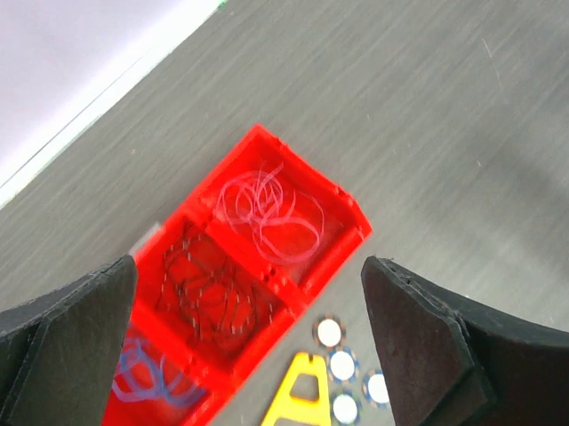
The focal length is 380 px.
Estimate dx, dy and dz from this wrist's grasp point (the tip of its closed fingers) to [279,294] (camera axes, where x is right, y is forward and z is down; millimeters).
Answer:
(6, 256, 67)

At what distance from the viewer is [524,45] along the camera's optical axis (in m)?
0.536

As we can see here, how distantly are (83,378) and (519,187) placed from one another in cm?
54.0

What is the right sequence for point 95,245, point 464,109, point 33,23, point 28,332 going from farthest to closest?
point 464,109, point 95,245, point 33,23, point 28,332

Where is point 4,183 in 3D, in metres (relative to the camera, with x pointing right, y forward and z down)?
(-0.383, 0.500, -0.041)

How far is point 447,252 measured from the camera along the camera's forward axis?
0.486 m

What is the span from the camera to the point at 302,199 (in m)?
0.493

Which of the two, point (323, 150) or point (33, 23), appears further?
point (323, 150)

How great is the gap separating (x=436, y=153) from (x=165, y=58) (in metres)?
0.392

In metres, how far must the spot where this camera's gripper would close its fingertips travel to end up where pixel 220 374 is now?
0.297

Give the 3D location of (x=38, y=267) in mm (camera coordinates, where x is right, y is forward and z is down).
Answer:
(-320, 479, 71)

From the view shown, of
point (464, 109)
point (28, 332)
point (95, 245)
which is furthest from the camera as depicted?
point (464, 109)

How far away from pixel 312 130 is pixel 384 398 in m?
0.342

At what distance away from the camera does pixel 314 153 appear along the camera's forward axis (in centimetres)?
50.8

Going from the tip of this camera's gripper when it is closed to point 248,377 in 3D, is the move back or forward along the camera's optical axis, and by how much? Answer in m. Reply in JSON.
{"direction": "forward", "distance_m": 0.273}

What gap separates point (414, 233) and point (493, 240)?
9.7cm

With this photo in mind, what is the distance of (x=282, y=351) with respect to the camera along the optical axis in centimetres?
46.3

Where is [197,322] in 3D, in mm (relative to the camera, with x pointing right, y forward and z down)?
(-106, 464, 134)

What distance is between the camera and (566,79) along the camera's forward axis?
0.528m

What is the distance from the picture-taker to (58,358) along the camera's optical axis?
0.275 feet

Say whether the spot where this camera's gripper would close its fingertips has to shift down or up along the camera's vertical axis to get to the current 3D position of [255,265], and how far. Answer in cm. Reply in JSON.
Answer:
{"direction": "down", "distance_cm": 3.7}

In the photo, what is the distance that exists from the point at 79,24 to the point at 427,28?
0.451m

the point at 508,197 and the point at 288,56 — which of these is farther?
the point at 288,56

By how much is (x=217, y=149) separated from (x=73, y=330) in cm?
43.3

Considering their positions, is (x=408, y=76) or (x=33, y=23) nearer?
(x=33, y=23)

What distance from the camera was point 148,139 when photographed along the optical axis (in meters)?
0.510

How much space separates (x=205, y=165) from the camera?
0.504m
